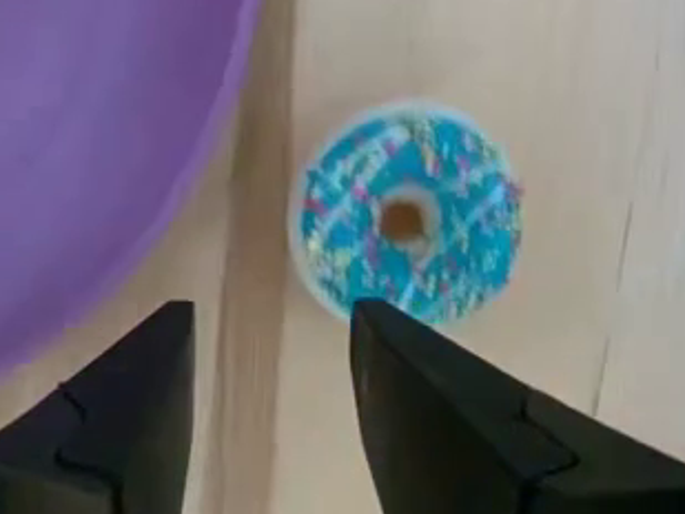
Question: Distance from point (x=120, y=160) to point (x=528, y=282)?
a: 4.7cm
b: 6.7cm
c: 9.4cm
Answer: c

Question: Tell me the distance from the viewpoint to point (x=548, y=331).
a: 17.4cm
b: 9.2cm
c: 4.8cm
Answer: a

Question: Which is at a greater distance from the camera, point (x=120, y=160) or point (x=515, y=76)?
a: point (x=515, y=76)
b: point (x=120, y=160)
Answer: a

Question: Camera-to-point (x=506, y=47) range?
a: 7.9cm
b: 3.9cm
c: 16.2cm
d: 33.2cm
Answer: c

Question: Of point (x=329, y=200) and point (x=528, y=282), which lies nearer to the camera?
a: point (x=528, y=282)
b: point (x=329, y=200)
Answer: b

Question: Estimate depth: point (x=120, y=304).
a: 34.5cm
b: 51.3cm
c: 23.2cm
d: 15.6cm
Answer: d

